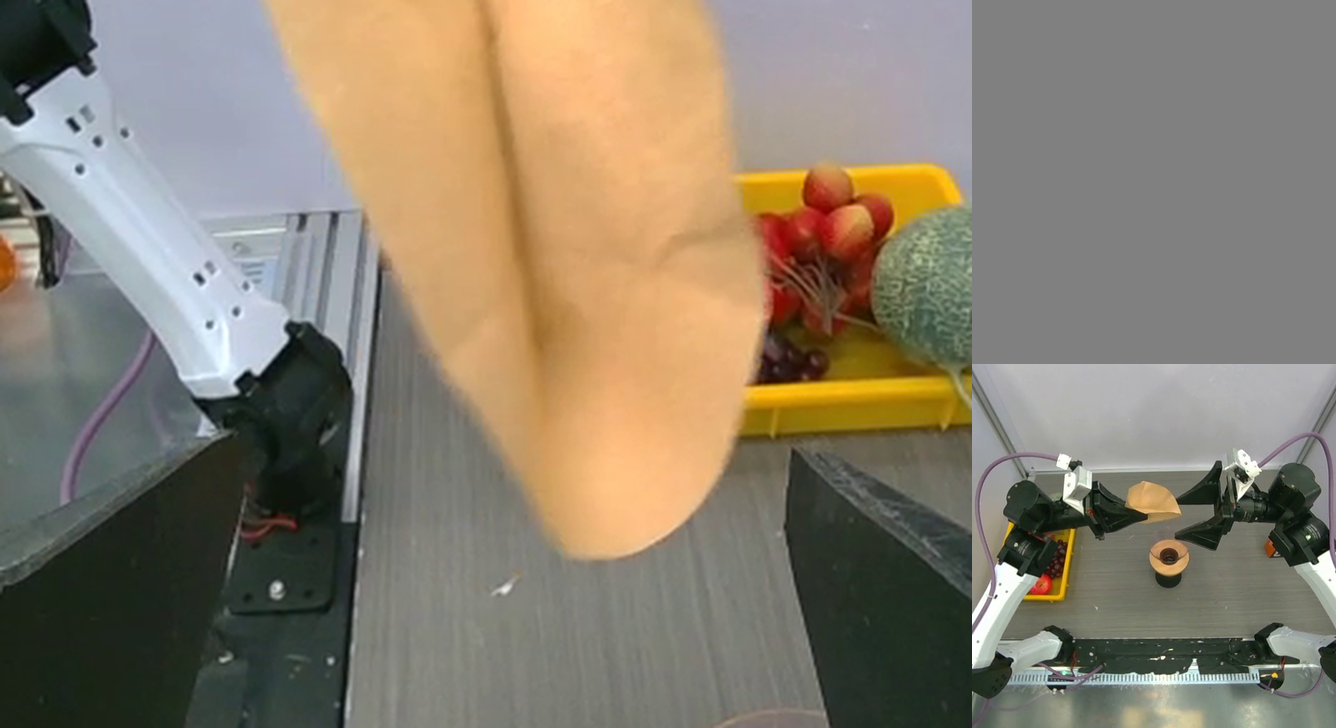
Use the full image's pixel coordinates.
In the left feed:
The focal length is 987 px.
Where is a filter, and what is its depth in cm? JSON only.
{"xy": [501, 124], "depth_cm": 16.3}
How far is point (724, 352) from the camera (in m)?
0.147
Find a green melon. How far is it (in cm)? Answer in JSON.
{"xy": [967, 284], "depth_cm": 61.5}
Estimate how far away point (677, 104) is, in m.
0.146
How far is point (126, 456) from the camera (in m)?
0.744
